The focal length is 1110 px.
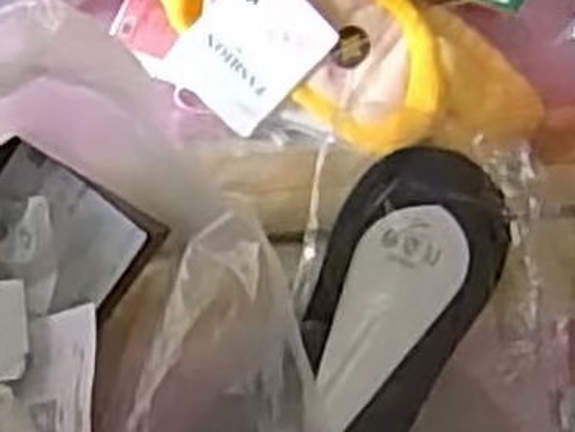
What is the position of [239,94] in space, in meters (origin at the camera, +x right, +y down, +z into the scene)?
(-0.027, -0.068, 0.621)

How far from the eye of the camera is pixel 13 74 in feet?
1.208

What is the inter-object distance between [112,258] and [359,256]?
0.135 metres

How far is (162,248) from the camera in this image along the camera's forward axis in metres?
0.599

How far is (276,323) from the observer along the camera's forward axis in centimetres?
49.7

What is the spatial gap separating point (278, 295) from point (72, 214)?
0.155 metres

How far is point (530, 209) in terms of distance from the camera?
56.3cm

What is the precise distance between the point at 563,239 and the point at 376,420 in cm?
16.2

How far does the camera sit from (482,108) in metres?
0.590

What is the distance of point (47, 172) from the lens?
23.54 inches

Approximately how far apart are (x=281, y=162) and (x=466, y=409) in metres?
0.174

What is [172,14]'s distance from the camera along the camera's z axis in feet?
2.052

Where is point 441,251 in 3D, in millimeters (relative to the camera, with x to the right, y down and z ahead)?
(78, 18, 557)

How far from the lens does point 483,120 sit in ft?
1.936

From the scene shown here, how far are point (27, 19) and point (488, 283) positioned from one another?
26.5 centimetres

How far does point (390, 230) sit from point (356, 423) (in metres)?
0.103

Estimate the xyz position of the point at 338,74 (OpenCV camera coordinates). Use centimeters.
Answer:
(2.8, -7.8, 60.9)

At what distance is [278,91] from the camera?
61.4 centimetres
